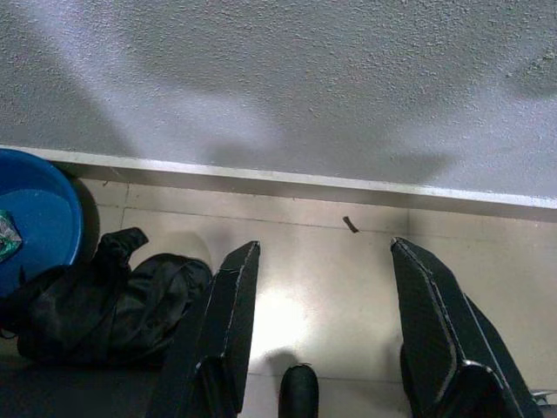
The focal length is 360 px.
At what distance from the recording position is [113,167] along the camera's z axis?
631 millimetres

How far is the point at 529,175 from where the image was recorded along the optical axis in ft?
1.831

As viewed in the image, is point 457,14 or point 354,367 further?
point 354,367

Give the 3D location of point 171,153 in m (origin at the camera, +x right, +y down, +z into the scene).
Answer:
(-0.176, -0.084, 0.582)

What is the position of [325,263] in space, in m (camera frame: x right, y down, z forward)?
(0.092, 0.116, 0.713)

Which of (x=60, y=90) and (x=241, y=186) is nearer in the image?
(x=60, y=90)

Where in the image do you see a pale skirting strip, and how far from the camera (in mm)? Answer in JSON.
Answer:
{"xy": [287, 184], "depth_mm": 653}

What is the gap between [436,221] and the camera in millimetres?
751

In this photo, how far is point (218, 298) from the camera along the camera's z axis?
0.267 feet

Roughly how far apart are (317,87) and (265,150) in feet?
0.594

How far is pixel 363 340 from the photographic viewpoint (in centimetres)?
68.3

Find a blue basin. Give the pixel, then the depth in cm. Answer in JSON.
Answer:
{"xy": [36, 217], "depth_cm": 68.5}

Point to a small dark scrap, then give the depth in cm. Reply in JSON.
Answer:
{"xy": [350, 225], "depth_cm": 73.5}

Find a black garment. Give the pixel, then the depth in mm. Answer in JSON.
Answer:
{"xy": [95, 306], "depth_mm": 546}

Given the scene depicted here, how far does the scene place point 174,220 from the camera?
2.341 ft

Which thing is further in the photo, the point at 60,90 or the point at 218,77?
the point at 60,90

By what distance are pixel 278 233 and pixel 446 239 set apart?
35.5 cm

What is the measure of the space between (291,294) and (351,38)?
507 millimetres

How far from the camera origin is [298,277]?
0.703m

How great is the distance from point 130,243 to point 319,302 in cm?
37.7

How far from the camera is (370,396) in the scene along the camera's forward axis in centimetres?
66.1
